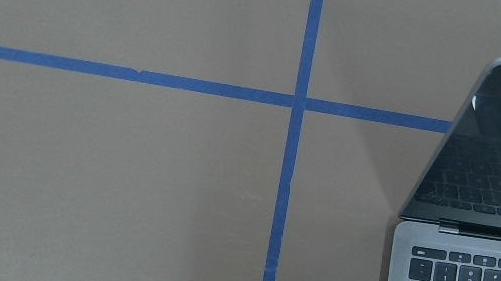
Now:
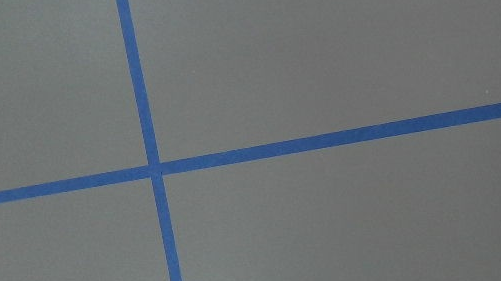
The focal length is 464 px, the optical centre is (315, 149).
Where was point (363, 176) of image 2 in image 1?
[10, 92]
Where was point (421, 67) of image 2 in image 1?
[83, 19]
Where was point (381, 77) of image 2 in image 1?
[50, 16]
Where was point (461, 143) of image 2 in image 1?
[93, 91]
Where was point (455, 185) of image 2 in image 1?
[78, 123]
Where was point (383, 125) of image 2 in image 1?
[39, 55]
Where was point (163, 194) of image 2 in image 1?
out of view
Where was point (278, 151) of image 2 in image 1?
out of view
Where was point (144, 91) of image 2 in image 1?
out of view
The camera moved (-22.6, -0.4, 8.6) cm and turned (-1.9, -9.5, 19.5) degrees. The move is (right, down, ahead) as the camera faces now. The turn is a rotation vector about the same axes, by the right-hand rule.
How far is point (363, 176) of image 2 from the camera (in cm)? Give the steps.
Same point in image 1: (10, 92)
Lens distortion: small
Corrected for the turn = (10, 92) rotated by (1.9, 9.5, -19.5) degrees = (105, 166)
Disparity in x = 105 − 363 = -258 px
Pixels from centre = 105 − 315 = -210 px
Depth = (focal length × move right − pixels from centre × move ahead) / disparity = (464 × (-22.6) − (-210) × 8.6) / (-258) = (-10486.4 − (-1806)) / (-258) = -8680.4 / (-258) = 33.6 cm
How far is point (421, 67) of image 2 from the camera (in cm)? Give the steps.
Same point in image 1: (83, 19)
Lens distortion: small
Corrected for the turn = (83, 19) rotated by (1.9, 9.5, -19.5) degrees = (140, 80)
Disparity in x = 140 − 421 = -281 px
Pixels from centre = 140 − 315 = -175 px
Depth = (focal length × move right − pixels from centre × move ahead) / disparity = (464 × (-22.6) − (-175) × 8.6) / (-281) = (-10486.4 − (-1505)) / (-281) = -8981.4 / (-281) = 32.0 cm
